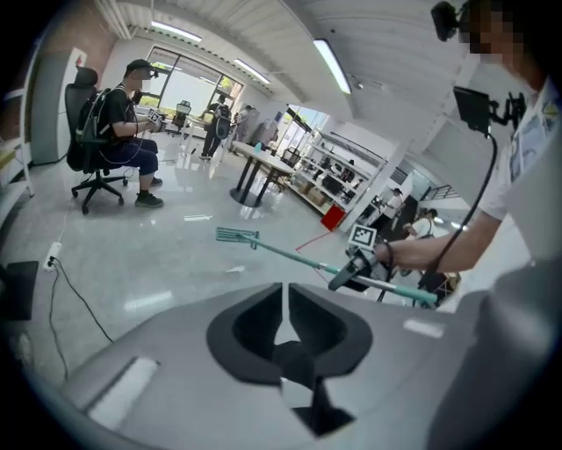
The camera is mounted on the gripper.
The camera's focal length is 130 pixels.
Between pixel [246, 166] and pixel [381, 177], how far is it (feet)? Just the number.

8.7

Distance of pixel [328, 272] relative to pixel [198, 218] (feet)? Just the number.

5.0

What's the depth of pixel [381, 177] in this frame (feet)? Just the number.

7.6

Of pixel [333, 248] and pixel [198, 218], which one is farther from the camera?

pixel [333, 248]

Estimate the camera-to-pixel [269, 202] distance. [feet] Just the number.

7.3

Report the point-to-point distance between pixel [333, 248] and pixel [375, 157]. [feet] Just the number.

6.3

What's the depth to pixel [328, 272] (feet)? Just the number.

4.8

